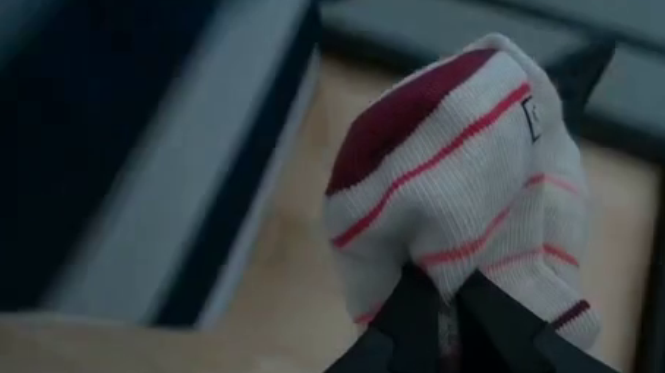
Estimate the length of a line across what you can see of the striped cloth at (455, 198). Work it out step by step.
Real size: about 6.2 cm
Opposite edges: (323, 210), (585, 187)
Size in the image = sqrt((585 - 323)^2 + (210 - 187)^2) = 263 px
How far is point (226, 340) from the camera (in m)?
0.272
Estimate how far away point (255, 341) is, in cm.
27.2
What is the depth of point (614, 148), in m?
0.335
